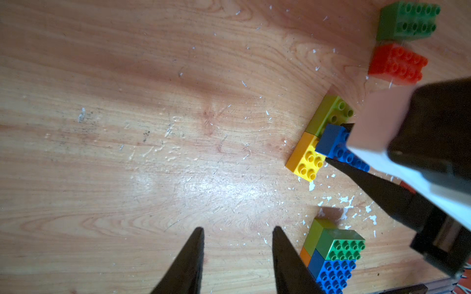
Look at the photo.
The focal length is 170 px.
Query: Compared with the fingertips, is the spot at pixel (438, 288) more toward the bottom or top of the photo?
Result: bottom
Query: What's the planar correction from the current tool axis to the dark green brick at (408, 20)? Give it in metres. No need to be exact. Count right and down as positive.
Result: +0.19, -0.12
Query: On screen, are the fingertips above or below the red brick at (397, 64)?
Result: below
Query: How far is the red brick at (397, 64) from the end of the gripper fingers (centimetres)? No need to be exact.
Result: 25
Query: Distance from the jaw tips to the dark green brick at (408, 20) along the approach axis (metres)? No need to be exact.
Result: 0.16
